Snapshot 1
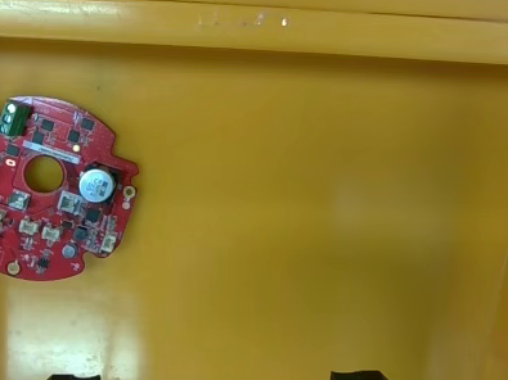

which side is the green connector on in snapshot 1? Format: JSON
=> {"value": "left"}
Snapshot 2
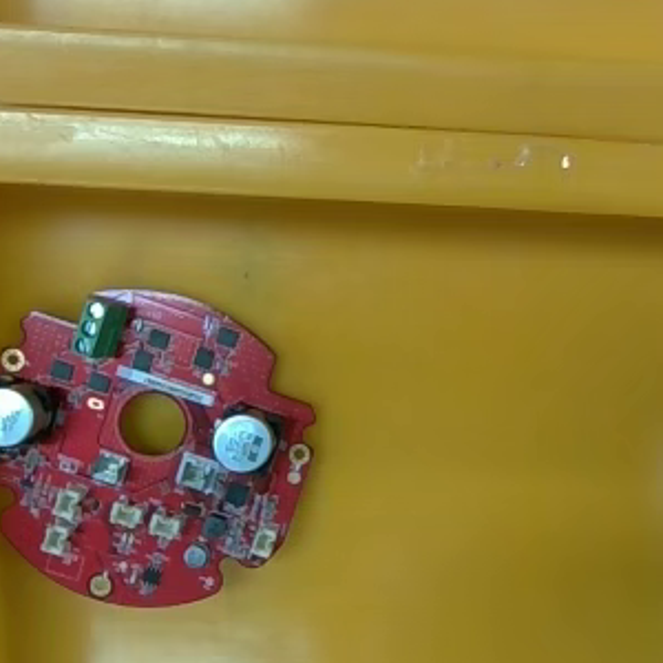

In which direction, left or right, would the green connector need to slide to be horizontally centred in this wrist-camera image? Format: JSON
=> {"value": "right"}
